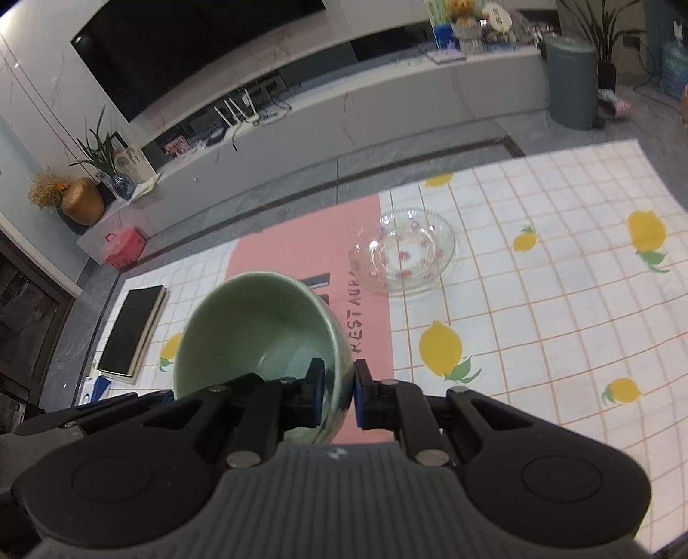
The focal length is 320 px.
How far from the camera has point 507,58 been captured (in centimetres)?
99.8

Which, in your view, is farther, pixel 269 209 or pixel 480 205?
pixel 269 209

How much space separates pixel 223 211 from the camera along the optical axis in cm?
162.3

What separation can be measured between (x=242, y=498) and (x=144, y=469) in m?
0.022

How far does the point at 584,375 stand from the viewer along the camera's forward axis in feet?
0.856

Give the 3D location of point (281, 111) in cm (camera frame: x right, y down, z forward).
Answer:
(-27.5, -85.4, 134.9)

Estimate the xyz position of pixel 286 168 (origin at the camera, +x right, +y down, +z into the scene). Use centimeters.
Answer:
(-26.6, -61.8, 153.6)

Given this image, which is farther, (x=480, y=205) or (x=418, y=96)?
(x=418, y=96)

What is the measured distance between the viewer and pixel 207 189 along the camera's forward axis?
5.309 ft

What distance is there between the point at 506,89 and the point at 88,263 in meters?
3.127

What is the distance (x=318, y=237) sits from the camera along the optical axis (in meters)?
0.541

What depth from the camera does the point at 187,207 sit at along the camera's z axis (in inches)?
67.05

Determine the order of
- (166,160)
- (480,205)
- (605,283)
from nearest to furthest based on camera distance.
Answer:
1. (605,283)
2. (480,205)
3. (166,160)

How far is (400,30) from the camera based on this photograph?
1.178 m

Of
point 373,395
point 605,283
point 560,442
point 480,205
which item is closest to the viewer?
point 560,442

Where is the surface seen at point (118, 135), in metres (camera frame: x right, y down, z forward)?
(-1.391, -0.979, 1.501)

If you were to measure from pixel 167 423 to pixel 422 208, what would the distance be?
1.489 feet

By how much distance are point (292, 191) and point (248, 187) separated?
319 mm

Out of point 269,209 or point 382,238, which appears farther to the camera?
point 269,209

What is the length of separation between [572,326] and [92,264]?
2.979 meters

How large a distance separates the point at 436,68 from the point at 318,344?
1.425 m

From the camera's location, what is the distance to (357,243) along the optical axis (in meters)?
0.489

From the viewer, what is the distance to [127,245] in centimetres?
171.4
